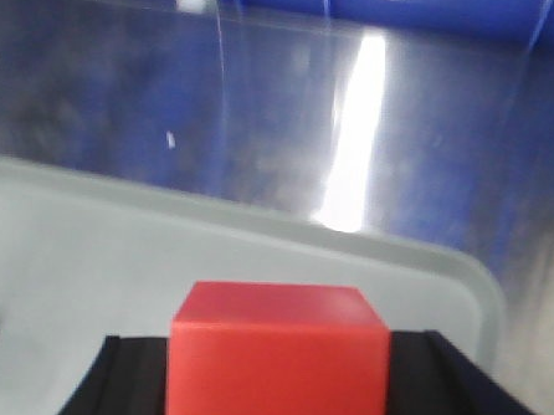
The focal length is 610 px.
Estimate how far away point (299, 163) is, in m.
0.371
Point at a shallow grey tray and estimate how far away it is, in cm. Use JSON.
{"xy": [65, 257], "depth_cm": 35.7}
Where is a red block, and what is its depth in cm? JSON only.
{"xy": [277, 392], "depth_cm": 9.3}
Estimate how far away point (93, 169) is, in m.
0.386
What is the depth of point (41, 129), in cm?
40.5
